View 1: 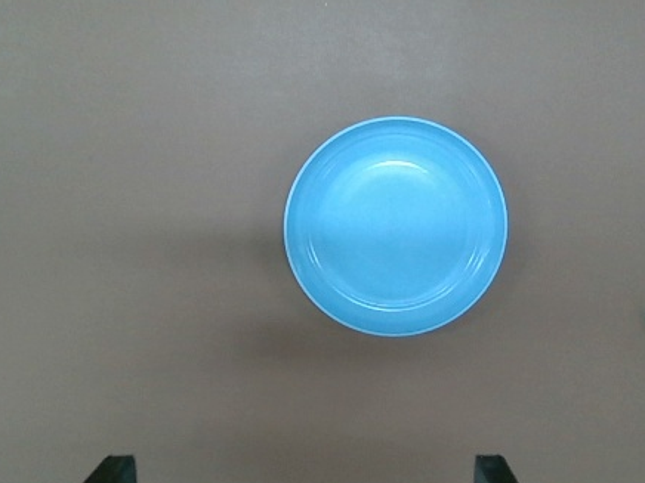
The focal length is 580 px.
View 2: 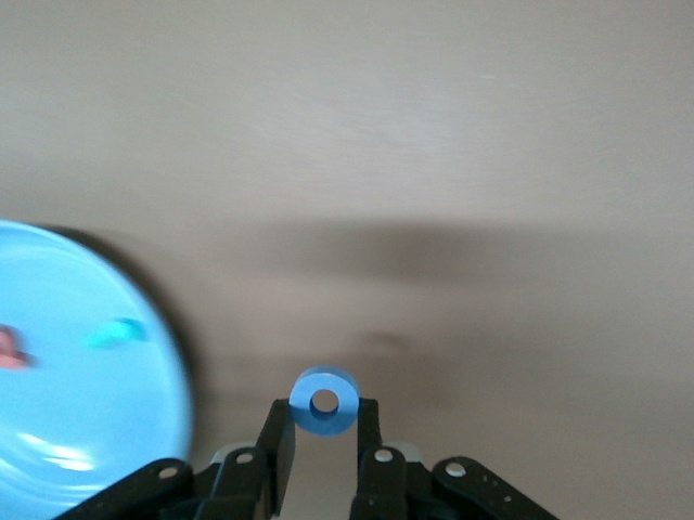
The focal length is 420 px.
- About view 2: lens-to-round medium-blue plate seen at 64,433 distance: 263 millimetres.
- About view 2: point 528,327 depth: 227 millimetres.
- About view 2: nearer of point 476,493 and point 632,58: Point 476,493.
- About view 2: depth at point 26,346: 254 millimetres.
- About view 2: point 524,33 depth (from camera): 201 millimetres.
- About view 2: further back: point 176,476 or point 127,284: Point 127,284.
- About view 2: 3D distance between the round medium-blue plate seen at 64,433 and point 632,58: 381 millimetres.
